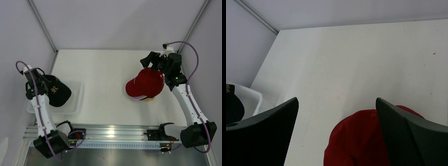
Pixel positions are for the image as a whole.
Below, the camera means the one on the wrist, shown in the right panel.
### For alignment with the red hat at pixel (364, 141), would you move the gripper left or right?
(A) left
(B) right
(B) right

